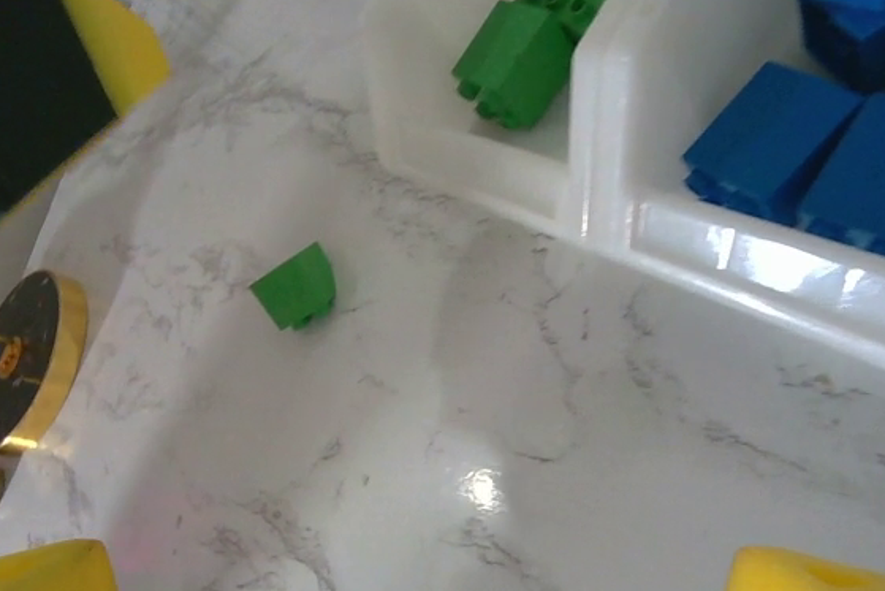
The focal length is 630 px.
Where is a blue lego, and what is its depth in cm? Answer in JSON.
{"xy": [755, 160], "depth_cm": 18.6}
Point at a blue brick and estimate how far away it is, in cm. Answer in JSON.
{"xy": [871, 49], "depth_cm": 18.4}
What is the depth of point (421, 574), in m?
0.250
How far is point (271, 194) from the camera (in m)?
0.392
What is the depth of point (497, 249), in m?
0.276
